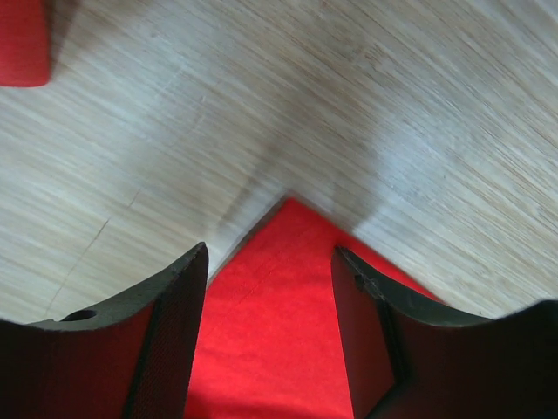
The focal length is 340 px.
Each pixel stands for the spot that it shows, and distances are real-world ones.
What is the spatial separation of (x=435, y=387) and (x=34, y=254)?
0.20 metres

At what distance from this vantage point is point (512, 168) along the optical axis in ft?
0.42

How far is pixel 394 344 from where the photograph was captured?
7.5 centimetres

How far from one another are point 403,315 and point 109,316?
64 millimetres

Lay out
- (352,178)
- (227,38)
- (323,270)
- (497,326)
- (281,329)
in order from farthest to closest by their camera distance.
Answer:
(281,329), (323,270), (352,178), (227,38), (497,326)

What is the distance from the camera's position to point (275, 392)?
0.23 metres

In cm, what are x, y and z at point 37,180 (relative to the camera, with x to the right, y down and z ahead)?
(-10.7, -1.4, 15.0)

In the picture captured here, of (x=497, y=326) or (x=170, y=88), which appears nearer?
(x=497, y=326)

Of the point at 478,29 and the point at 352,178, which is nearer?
the point at 478,29

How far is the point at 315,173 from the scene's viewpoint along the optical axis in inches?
5.35

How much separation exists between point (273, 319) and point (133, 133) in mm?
117

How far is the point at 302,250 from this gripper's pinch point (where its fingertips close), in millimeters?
16

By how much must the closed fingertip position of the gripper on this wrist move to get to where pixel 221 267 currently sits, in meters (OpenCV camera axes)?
(-0.026, 0.009, 0.020)

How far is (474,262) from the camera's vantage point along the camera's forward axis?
0.501 feet

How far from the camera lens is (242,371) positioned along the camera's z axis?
0.716 feet

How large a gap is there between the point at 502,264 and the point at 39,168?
20.9 centimetres

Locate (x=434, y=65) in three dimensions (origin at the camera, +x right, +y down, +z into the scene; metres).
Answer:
(0.050, -0.047, 0.110)

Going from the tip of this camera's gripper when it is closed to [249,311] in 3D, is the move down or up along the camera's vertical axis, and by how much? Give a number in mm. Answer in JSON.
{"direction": "down", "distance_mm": 36}

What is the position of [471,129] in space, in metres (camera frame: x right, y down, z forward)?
(0.068, -0.029, 0.121)

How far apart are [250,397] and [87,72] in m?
0.22

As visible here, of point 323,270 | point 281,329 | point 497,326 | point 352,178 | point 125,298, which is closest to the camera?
point 497,326

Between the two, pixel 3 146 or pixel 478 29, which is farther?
pixel 3 146

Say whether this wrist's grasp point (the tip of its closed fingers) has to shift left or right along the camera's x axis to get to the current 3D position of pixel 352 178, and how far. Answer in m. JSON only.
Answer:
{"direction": "right", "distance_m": 0.032}

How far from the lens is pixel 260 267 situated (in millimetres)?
166

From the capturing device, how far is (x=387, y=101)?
118 millimetres

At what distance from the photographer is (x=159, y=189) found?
14.7 cm

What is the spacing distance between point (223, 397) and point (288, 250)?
0.14 m
